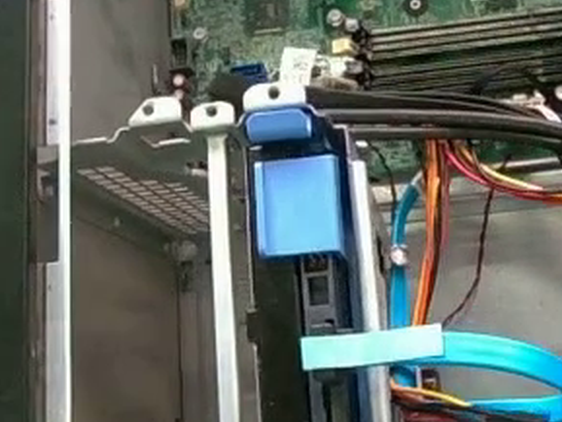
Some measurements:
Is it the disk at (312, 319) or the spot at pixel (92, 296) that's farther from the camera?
the spot at pixel (92, 296)
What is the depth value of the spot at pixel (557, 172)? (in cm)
34.4 centimeters
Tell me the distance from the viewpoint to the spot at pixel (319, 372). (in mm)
199 millimeters
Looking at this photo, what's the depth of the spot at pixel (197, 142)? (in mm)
236 millimeters
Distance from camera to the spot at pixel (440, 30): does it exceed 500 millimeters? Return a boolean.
false
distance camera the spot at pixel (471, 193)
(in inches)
13.8 inches
